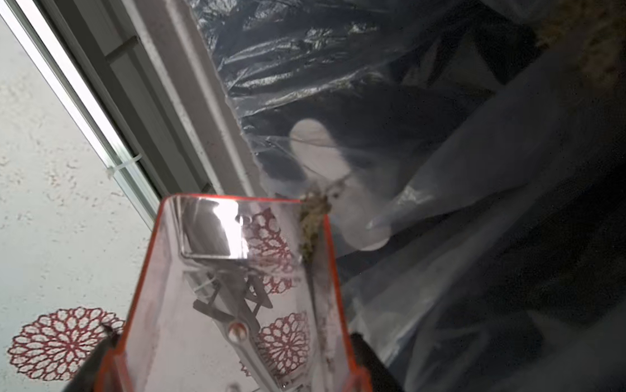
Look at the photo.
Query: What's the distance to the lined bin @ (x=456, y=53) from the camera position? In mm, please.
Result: Looking through the camera, the lined bin @ (x=456, y=53) is about 208 mm away.
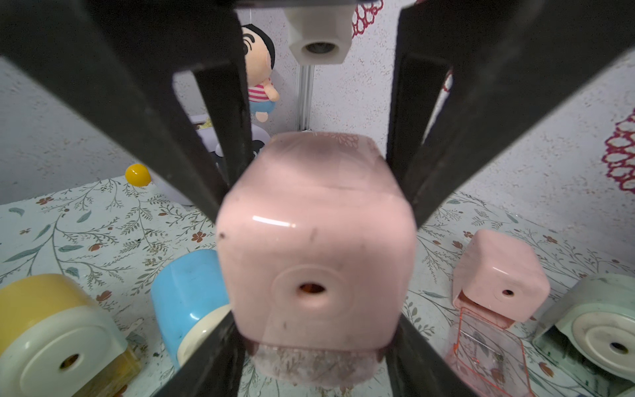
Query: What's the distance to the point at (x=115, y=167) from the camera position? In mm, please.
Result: Looking through the camera, the point at (x=115, y=167) is about 448 mm away.
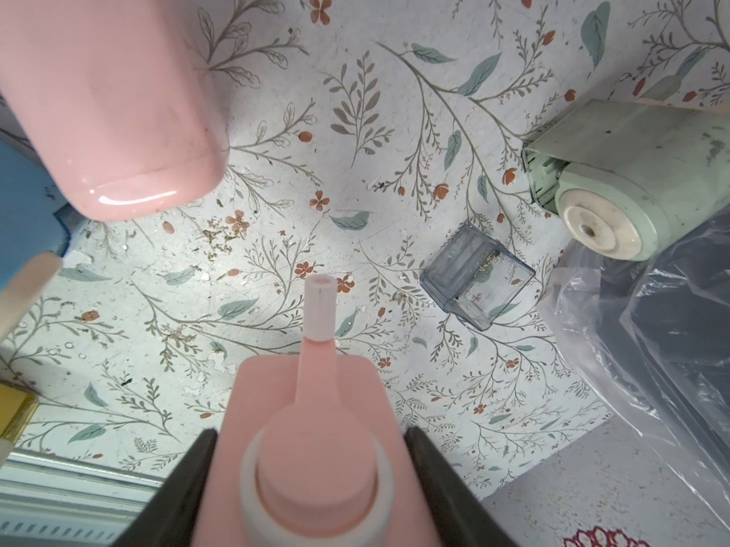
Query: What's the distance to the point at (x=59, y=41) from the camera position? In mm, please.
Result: Looking through the camera, the point at (x=59, y=41) is about 69 mm away.
